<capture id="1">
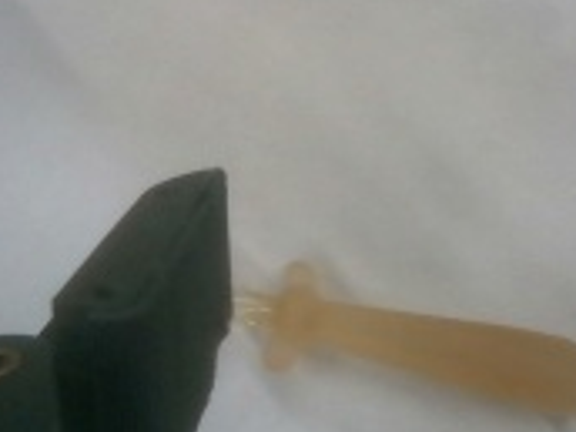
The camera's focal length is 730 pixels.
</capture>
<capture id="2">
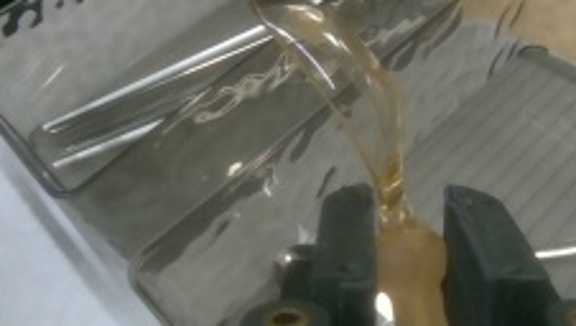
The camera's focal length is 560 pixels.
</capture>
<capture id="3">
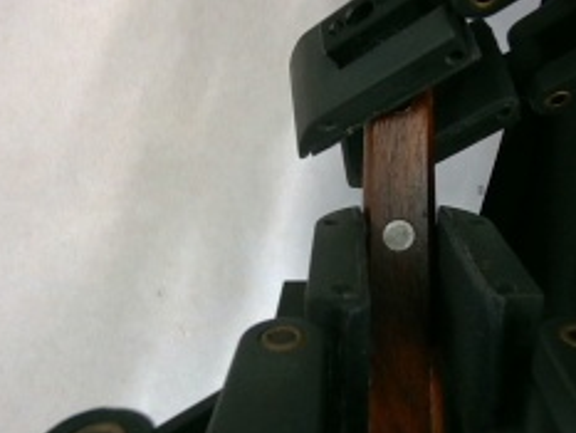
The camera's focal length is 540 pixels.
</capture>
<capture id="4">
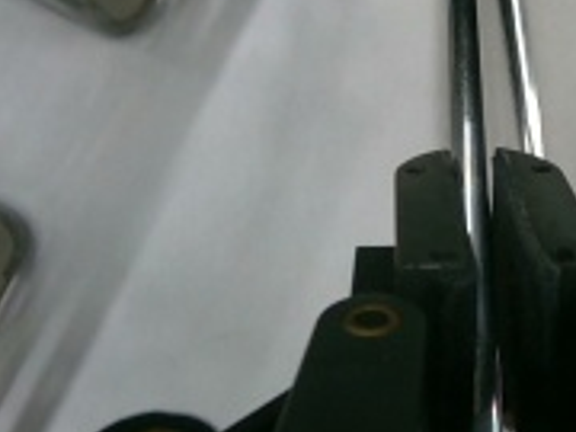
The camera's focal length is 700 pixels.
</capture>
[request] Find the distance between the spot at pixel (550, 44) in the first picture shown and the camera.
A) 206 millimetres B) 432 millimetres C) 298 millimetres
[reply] A
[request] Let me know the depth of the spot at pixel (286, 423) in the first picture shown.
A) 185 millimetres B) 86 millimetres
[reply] A
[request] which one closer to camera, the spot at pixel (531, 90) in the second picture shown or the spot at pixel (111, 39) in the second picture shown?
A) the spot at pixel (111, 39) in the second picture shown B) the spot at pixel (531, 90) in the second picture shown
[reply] B
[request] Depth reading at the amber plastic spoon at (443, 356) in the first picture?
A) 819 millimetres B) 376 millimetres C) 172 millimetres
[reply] C
